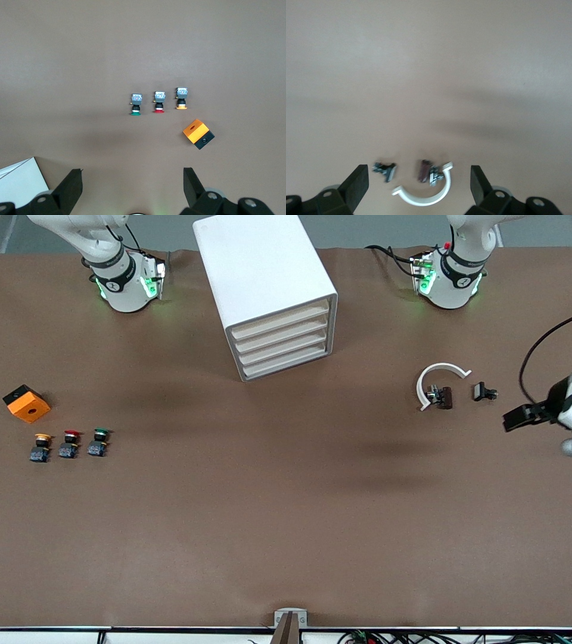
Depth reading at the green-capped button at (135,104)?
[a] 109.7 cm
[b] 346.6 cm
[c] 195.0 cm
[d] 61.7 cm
[d]

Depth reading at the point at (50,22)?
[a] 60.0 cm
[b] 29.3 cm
[a]

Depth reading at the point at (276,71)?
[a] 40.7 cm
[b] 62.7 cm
[b]

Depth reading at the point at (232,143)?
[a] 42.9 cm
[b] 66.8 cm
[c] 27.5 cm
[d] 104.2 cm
[b]

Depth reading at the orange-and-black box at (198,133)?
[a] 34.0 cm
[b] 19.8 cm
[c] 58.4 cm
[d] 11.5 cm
[c]

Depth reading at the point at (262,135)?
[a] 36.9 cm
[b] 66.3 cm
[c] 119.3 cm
[b]

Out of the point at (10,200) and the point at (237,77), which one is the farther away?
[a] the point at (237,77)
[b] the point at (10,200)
[a]

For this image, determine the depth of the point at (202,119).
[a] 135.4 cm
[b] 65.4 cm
[b]

